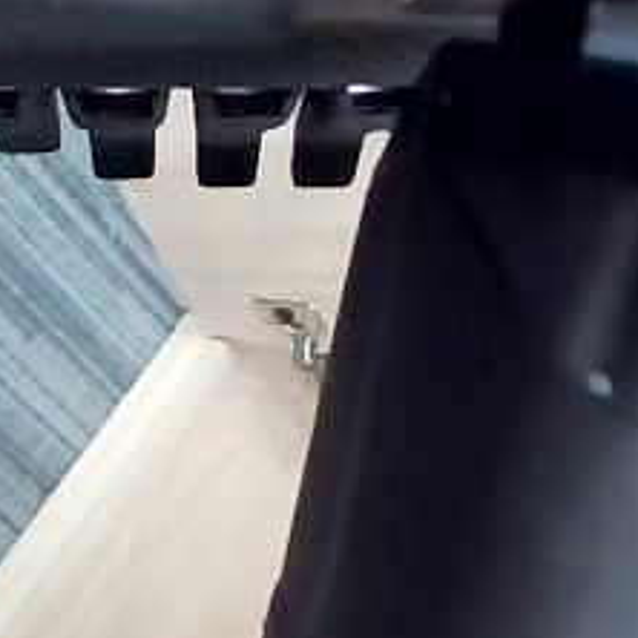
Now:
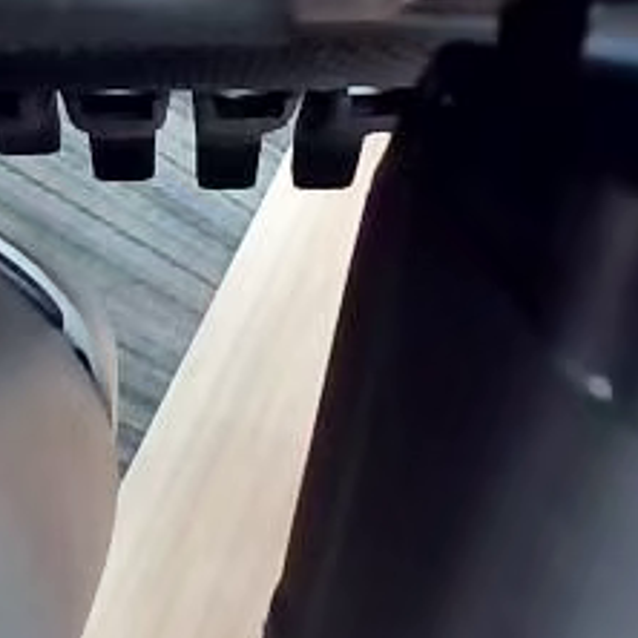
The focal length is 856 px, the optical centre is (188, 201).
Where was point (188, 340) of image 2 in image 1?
out of view
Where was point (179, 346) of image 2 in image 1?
out of view
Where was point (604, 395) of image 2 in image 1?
on the gripper
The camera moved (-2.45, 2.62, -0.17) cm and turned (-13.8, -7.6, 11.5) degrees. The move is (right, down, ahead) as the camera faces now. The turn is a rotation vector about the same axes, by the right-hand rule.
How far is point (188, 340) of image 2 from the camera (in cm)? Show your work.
In image 1: out of view, so can't triangulate
Depth by eye ≈ 68.7 cm
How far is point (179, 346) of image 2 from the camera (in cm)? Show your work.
In image 1: out of view, so can't triangulate
Depth by eye ≈ 68.5 cm
